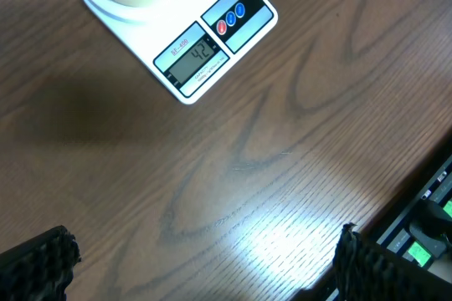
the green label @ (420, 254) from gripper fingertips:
332 millimeters
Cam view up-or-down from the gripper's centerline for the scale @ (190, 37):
Up
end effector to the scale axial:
250 millimeters
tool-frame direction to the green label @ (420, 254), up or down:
Down
